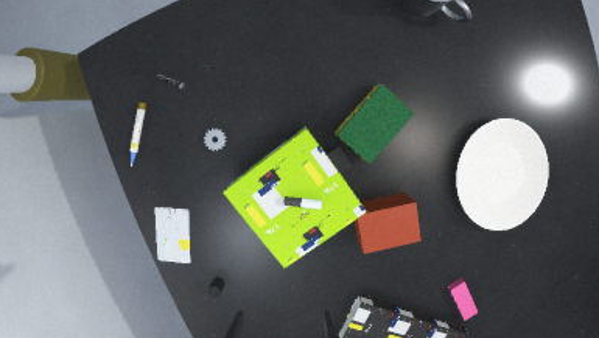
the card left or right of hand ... Left.
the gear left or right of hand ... Left.
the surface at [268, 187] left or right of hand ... Left.
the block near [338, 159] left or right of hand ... Right.
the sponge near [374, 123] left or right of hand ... Right.
